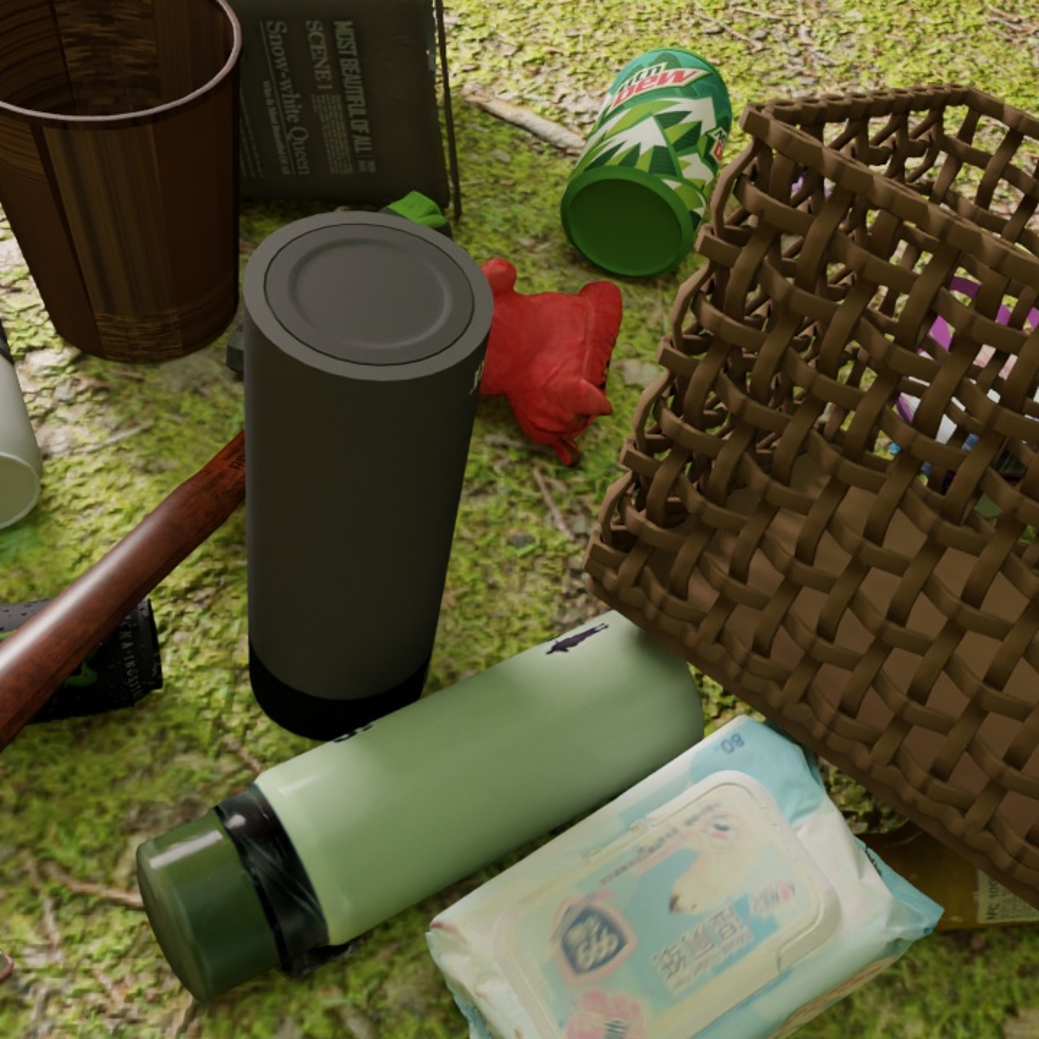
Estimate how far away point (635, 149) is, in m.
0.789
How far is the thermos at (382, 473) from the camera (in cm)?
53.5
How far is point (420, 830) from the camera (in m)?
0.512
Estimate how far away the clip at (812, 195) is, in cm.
89.7
